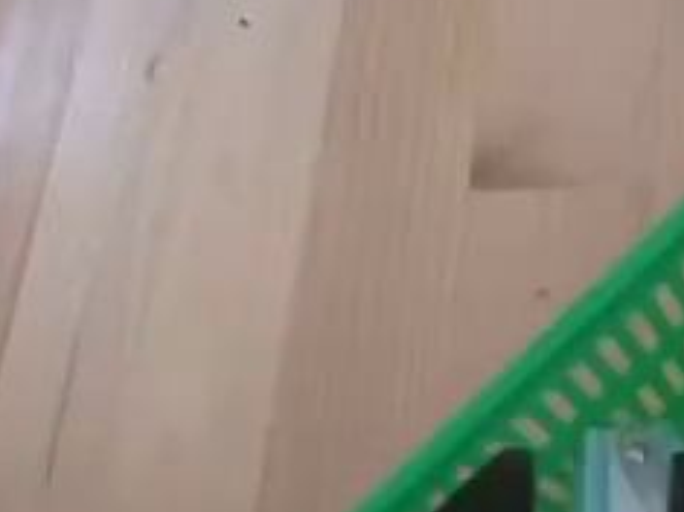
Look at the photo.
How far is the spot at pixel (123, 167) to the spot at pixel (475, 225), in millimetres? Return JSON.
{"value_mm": 116}

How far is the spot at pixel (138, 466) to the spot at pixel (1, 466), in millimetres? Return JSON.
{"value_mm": 46}

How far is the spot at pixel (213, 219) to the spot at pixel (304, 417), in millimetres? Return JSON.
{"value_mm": 67}

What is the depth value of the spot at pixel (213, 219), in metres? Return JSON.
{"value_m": 0.28}

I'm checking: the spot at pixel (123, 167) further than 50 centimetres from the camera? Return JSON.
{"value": false}

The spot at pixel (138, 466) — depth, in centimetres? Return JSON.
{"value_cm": 26}

